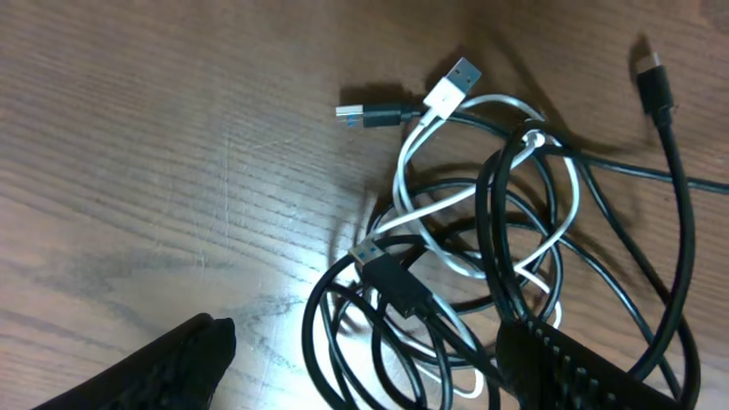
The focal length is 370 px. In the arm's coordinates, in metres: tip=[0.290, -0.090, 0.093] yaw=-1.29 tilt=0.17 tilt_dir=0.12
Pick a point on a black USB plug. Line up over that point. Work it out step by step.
Black USB plug: pixel (403, 290)
Where the gripper would land: (361, 237)
Error right in the picture ≈ 0.017 m
Error up in the picture ≈ -0.013 m
Picture right, in the arm's axes = (cos(yaw), sin(yaw)) = (cos(-1.29), sin(-1.29)) = (0.277, -0.961)
Picture up, in the arm's axes = (-sin(yaw), cos(yaw)) = (0.961, 0.277)
Move = error right × picture right + error up × picture up = 0.017 × (0.277, -0.961) + (-0.013) × (0.961, 0.277) = (-0.008, -0.020) m
Target = tip + move = (0.290, -0.090) + (-0.008, -0.020) = (0.282, -0.110) m
Length of the move = √((-0.008)² + (-0.020)²) = 0.022 m
Lined up before moving (within 0.02 m)? 0.022 ≥ 0.02, so no
